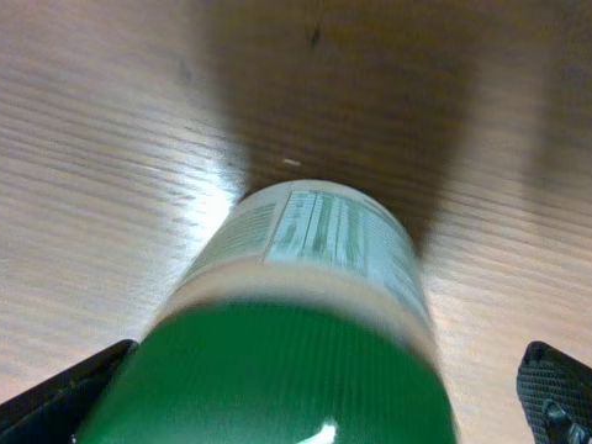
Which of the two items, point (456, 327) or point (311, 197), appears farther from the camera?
point (456, 327)

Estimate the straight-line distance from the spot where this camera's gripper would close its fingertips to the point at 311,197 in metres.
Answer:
0.045

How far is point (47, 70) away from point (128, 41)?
1.10 inches

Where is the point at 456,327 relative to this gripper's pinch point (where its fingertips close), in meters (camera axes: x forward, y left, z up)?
(0.044, -0.051, -0.004)

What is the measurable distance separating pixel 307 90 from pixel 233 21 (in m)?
0.026

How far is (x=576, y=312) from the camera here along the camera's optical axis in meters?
0.129

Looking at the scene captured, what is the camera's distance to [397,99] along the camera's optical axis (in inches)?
4.29

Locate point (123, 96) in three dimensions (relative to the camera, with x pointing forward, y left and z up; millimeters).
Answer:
(122, 50, 37)

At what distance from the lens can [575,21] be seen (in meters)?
0.094

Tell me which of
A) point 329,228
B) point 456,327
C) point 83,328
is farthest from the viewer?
point 83,328

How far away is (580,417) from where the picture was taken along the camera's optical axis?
7.0 centimetres

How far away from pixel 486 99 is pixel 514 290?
65 millimetres

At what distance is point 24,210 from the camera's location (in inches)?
5.72

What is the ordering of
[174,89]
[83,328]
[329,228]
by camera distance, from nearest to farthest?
[329,228], [174,89], [83,328]

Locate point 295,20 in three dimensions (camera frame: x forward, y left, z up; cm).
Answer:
(10.5, 0.0, 5.3)

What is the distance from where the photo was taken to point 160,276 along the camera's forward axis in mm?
149

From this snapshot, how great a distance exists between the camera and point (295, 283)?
7.8cm

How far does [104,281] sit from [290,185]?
0.084m

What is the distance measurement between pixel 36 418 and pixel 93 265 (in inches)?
3.51

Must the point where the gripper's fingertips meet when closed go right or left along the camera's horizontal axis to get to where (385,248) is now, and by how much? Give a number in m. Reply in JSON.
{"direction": "right", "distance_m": 0.017}

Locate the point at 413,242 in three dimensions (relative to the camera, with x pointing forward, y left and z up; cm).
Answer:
(12.7, -3.8, -0.7)

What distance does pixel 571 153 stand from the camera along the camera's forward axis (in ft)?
0.352

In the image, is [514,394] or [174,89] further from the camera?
[514,394]

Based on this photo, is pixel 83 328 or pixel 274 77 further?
pixel 83 328

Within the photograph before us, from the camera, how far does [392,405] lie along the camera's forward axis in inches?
2.42

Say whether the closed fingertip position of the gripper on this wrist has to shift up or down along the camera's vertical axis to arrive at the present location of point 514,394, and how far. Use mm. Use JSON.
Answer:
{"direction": "down", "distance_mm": 33}

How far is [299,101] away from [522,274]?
3.57 inches
